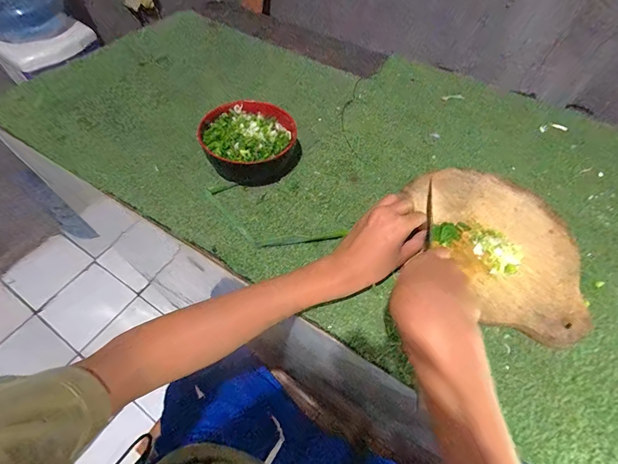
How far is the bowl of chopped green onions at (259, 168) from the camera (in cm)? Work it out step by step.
Endpoints: (198, 141), (298, 141)
Physical span ≈ 15.4 cm
Span in the image = 298 − 198 = 100 px
Focal length ≈ 320 px
Depth = focal length × physical span / span in the image = 320 × 15.4 / 100 = 49.3 cm
